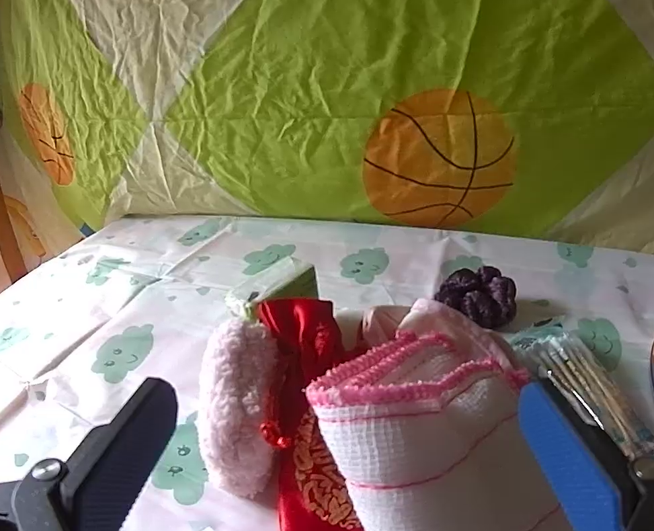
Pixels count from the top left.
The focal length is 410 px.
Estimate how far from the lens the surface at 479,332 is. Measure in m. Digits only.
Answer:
0.194
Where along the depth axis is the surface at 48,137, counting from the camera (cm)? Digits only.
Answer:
50.3
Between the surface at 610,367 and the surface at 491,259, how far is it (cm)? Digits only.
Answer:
16.7
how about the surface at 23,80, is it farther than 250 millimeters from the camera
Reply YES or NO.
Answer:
YES
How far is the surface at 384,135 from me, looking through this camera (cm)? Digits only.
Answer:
36.6
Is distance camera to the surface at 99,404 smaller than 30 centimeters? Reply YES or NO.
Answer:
YES
